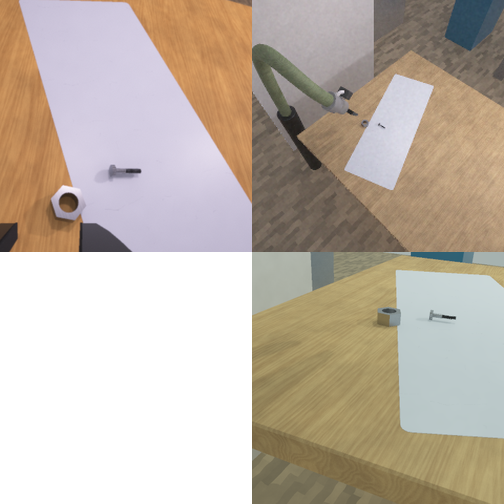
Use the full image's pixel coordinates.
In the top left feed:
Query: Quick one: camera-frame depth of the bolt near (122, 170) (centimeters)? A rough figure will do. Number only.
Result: 27
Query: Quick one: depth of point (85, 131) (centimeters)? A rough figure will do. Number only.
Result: 29
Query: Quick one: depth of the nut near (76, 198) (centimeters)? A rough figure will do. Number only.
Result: 23
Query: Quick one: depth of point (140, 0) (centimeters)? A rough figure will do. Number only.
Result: 52
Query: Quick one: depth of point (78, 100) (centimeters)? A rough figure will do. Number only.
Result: 31
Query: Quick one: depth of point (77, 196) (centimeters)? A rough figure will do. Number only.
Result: 22
